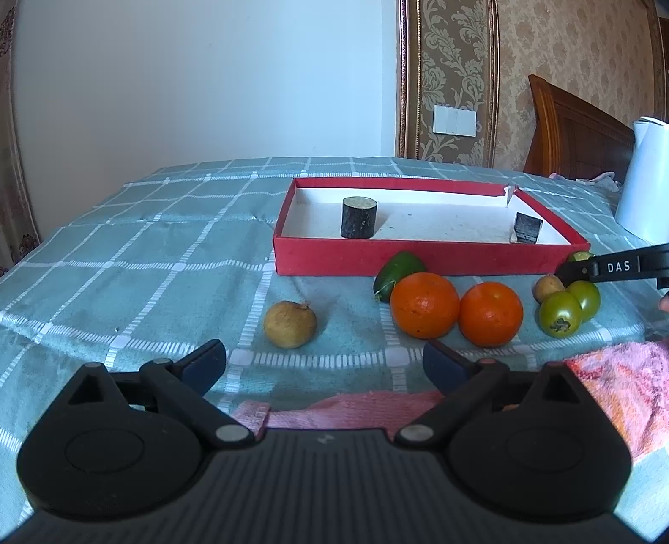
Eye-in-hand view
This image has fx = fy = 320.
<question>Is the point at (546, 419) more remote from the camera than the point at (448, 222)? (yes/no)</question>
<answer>No</answer>
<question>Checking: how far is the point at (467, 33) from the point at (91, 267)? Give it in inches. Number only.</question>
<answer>45</answer>
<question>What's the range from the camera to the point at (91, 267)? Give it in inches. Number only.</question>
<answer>10</answer>
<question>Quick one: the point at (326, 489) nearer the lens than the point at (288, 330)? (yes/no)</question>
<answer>Yes</answer>
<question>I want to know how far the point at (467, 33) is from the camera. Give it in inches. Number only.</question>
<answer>29</answer>
